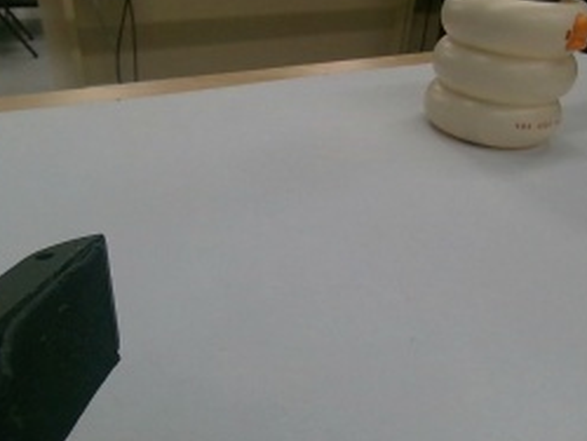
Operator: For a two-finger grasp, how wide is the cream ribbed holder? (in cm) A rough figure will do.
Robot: 10
